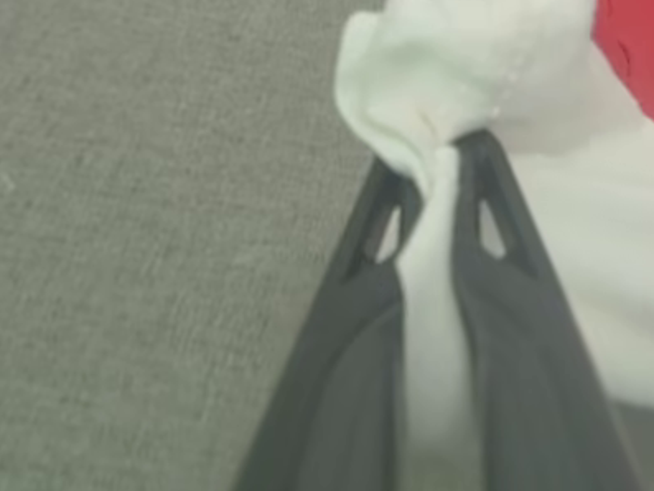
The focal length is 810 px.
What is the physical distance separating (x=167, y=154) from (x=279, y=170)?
27 mm

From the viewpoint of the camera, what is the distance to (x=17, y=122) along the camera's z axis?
0.692 feet

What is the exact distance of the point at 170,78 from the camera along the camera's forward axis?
0.221 meters

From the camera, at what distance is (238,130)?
21.1 cm

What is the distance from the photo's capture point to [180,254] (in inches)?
7.57

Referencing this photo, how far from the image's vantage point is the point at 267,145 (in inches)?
8.24

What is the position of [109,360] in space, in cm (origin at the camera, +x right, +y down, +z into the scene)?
(-4.3, 2.2, 18.0)

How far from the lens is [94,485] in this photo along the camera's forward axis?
168mm

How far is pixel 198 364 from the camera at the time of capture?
0.589 ft

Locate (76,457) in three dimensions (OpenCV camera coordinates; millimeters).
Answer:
(-45, 38, 171)

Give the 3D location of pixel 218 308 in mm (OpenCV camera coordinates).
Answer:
(-22, 13, 186)

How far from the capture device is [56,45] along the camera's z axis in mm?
225

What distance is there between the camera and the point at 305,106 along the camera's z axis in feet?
0.710
